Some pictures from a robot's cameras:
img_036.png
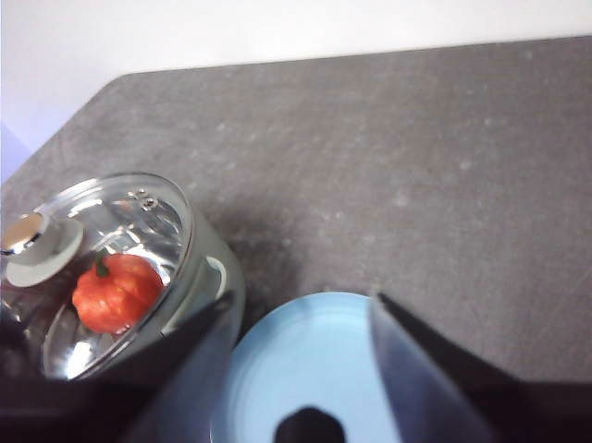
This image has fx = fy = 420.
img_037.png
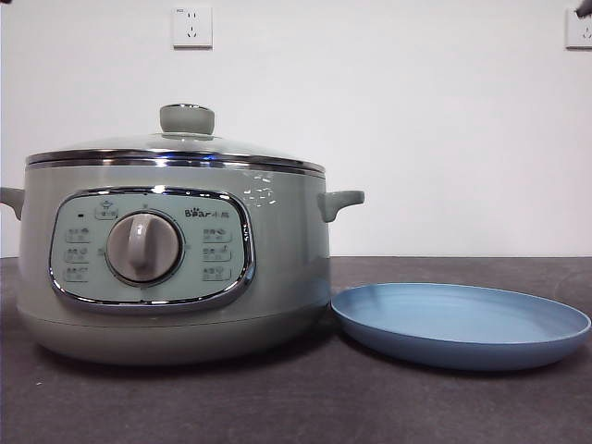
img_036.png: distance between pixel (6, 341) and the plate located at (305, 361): 11.2 inches.
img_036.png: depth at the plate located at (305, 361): 15.7 inches.
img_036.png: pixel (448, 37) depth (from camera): 26.0 inches.
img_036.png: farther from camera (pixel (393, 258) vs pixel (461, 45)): Pixel (461, 45).
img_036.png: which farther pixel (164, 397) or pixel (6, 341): Pixel (6, 341).
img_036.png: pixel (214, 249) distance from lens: 15.0 inches.
